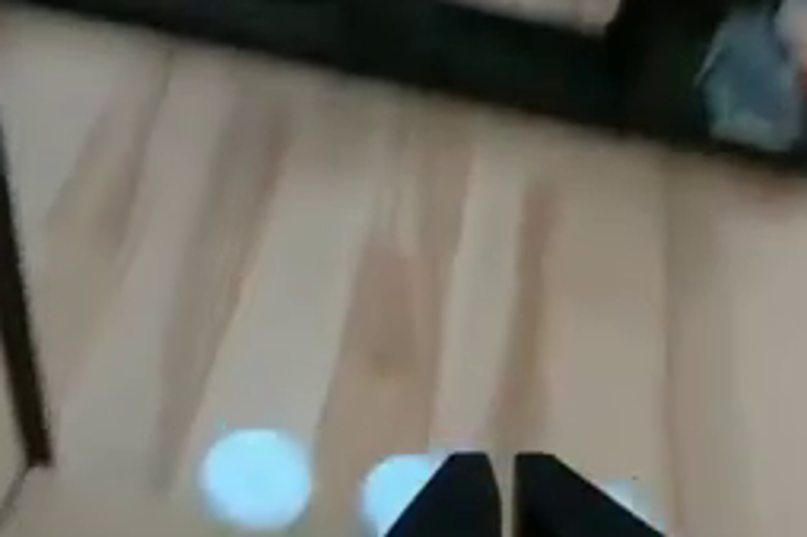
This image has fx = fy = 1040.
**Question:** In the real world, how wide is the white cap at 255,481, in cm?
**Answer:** 2.6

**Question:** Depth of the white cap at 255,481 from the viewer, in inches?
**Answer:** 9.8

